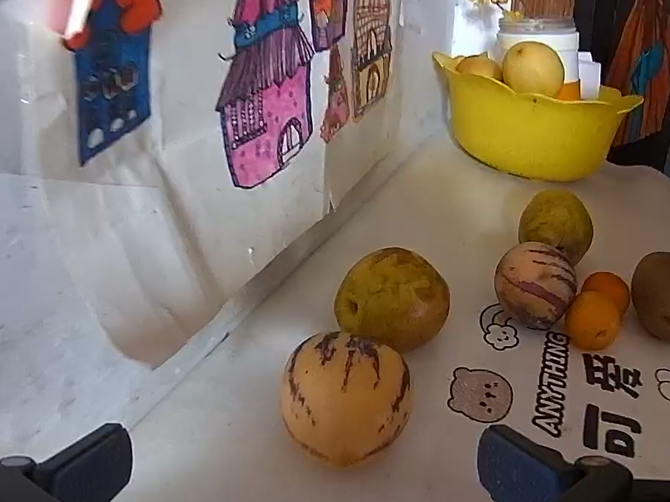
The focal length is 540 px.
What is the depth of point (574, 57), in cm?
43.7
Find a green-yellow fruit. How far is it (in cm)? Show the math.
Pixel: (395, 300)
Edge pixels: (344, 279), (446, 316)
Size in the image = sqrt((446 - 344)^2 + (316 - 279)^2) = 109 px
Real size: about 5.3 cm
Distance from the camera = focal length * real size / size in the image = 540 * 5.3 / 109 = 26.3 cm
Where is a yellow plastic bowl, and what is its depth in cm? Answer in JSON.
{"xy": [525, 135], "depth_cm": 44.9}
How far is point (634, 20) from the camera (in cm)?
80.4
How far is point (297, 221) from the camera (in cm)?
29.7
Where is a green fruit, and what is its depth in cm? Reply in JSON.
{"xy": [557, 221], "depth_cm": 32.5}
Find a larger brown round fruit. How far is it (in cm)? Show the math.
Pixel: (345, 396)
Edge pixels: (281, 383), (408, 417)
Size in the image = sqrt((408 - 281)^2 + (417 - 383)^2) = 131 px
Real size: about 4.9 cm
Distance from the camera = focal length * real size / size in the image = 540 * 4.9 / 131 = 20.2 cm
